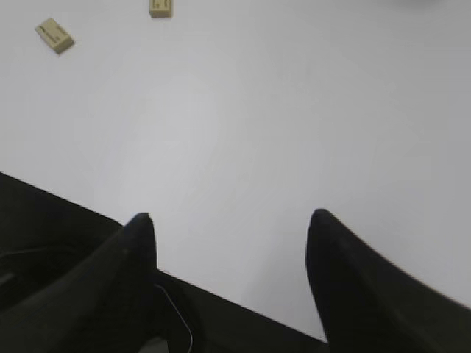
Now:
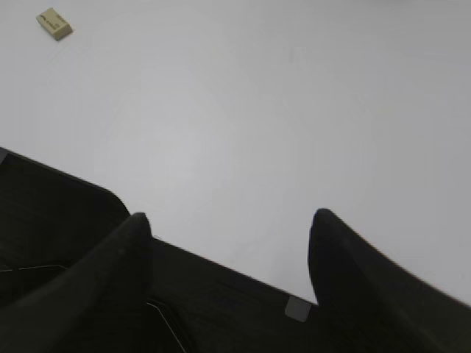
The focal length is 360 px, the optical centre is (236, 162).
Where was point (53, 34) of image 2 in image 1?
[53, 48]
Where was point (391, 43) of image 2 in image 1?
[415, 59]
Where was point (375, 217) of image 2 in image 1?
[391, 255]
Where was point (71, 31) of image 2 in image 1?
[73, 43]
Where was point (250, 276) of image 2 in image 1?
[261, 316]
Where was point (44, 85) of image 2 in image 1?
[46, 106]
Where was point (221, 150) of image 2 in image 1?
[232, 180]
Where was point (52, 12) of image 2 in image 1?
[52, 23]
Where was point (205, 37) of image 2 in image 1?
[216, 51]
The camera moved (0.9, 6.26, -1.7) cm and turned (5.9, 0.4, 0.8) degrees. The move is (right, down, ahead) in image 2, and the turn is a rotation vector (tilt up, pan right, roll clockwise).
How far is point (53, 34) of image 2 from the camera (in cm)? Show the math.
Same point in image 1: (53, 48)
Lens distortion: small
Corrected for the turn = (53, 48) rotated by (-5.9, -0.4, -0.8) degrees = (53, 90)
Parallax in y = 90 - 34 = 56 px
Pixels from centre = 90 - 162 = -72 px
Depth = (focal length × move down - pixels from centre × move ahead) / parallax = (360 × 6.26 - (-72) × (-1.7)) / 56 = (2253.6 - 122.4) / 56 = 2131.2 / 56 = 38.1 cm
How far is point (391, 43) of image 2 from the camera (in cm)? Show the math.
Same point in image 1: (415, 59)
Lens distortion: small
Corrected for the turn = (415, 59) rotated by (-5.9, -0.4, -0.8) degrees = (406, 96)
Parallax in y = 96 - 43 = 53 px
Pixels from centre = 96 - 162 = -66 px
Depth = (focal length × move down - pixels from centre × move ahead) / parallax = (360 × 6.26 - (-66) × (-1.7)) / 53 = (2253.6 - 112.2) / 53 = 2141.4 / 53 = 40.4 cm
